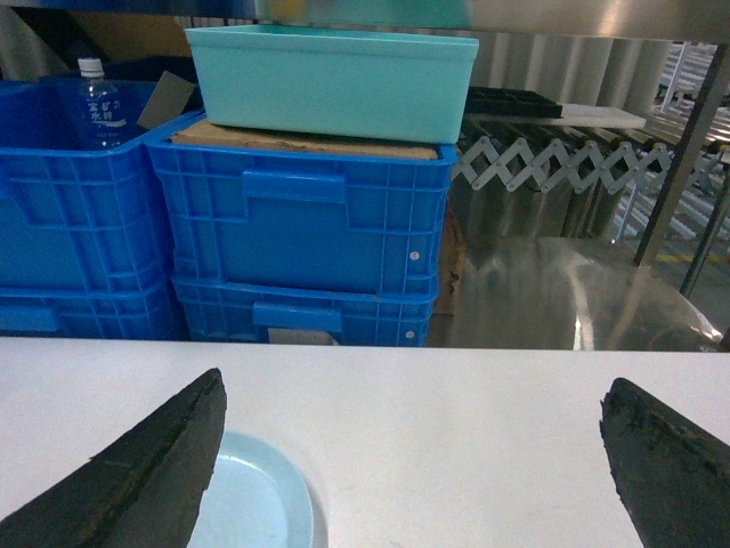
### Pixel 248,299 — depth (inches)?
21.0 inches

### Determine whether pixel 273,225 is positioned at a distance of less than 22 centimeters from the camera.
no

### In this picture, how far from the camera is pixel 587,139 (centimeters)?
130.3 centimeters

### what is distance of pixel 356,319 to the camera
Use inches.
21.1 inches

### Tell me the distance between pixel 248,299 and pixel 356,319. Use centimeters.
12.8 centimeters

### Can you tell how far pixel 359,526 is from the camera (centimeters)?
33.3 centimeters

